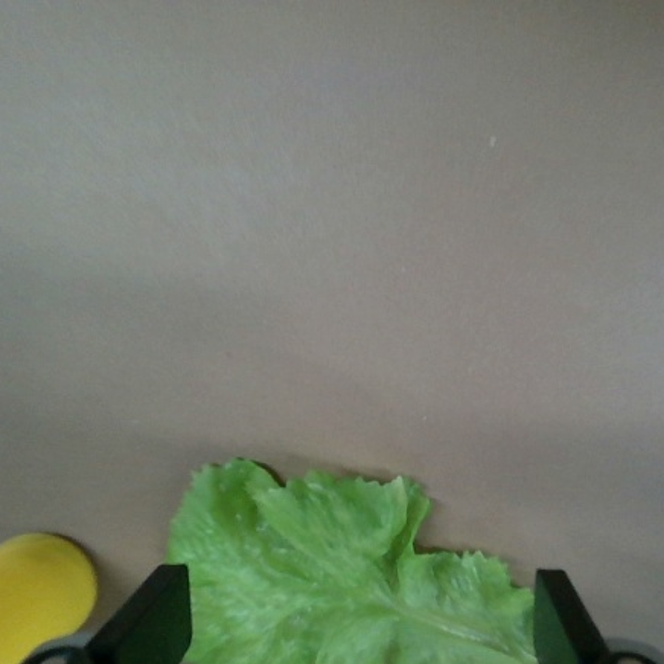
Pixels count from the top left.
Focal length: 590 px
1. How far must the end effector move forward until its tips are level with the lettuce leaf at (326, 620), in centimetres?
approx. 6.8 centimetres
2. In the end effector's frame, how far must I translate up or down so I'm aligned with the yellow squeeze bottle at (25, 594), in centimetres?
2.8 centimetres down
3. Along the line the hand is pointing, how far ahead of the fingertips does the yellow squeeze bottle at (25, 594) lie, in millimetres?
approx. 47 millimetres
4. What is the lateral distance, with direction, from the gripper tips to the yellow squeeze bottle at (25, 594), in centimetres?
12.7 centimetres left
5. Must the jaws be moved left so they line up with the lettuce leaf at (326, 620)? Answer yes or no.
yes
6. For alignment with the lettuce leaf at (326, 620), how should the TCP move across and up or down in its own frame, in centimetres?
2.0 centimetres left; 5.0 centimetres down
